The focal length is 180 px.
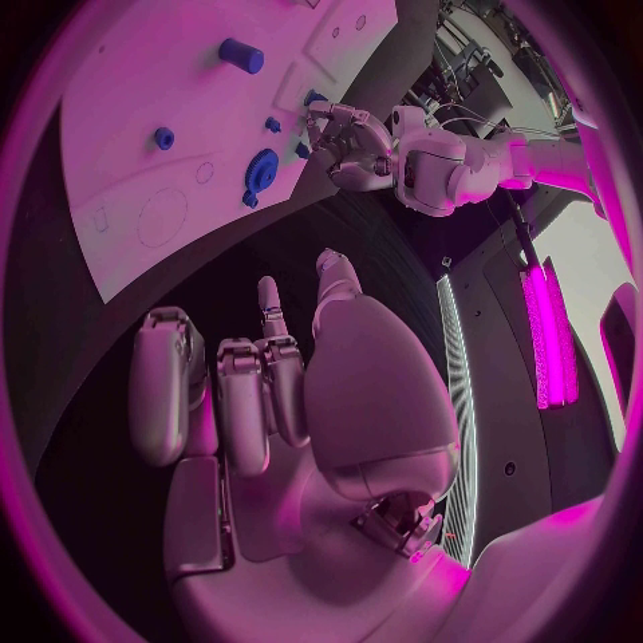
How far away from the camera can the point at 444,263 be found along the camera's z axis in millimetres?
2149

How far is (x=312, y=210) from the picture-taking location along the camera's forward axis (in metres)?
1.186

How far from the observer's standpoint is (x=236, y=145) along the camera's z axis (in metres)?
0.164

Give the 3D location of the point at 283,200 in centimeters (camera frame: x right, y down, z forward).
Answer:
(-7.8, -22.5, 37.9)

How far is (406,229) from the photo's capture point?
7.043 ft

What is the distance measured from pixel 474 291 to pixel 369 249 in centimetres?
135.6

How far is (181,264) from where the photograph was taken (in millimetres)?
229

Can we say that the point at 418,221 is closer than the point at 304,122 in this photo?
No

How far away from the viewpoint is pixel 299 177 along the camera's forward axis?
0.372m

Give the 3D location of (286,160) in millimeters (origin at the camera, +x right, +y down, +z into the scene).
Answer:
(-55, -230, 270)

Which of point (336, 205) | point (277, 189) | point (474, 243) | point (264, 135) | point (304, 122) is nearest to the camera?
point (264, 135)

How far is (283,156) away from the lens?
255 millimetres

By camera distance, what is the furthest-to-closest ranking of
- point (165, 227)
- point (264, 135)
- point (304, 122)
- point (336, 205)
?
point (336, 205)
point (304, 122)
point (264, 135)
point (165, 227)

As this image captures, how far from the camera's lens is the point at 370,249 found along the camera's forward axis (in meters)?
1.541

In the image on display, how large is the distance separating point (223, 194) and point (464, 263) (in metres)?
2.886

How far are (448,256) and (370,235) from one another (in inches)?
55.50

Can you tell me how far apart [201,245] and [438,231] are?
2.692m

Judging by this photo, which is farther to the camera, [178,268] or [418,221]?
[418,221]

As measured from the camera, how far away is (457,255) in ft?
6.663

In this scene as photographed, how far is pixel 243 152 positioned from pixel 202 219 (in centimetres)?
9.0

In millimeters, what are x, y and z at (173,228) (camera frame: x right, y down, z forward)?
(-171, -89, 165)

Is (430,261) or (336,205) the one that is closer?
(336,205)
